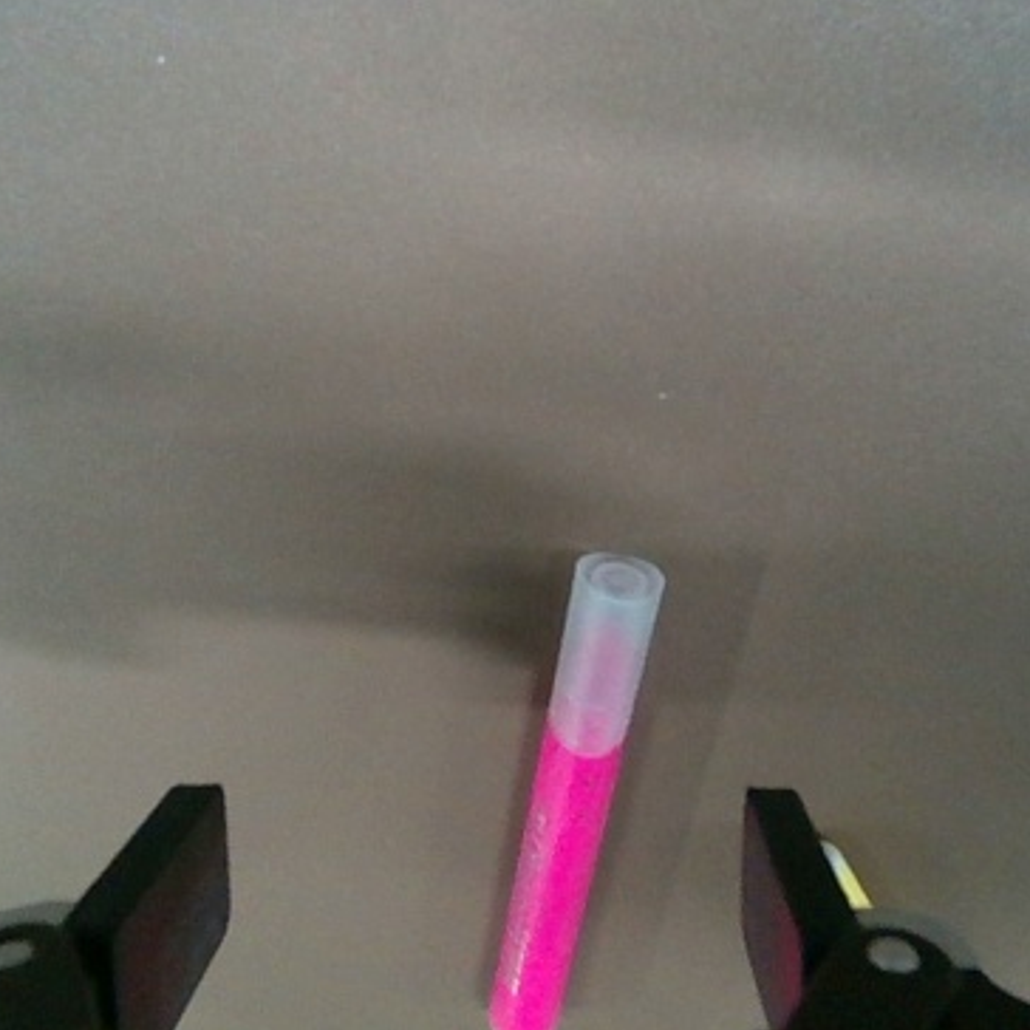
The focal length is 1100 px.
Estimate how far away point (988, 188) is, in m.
0.160
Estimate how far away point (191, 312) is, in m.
0.173
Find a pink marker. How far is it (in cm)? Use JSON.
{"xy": [615, 595], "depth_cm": 18.7}
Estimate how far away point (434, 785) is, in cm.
22.2
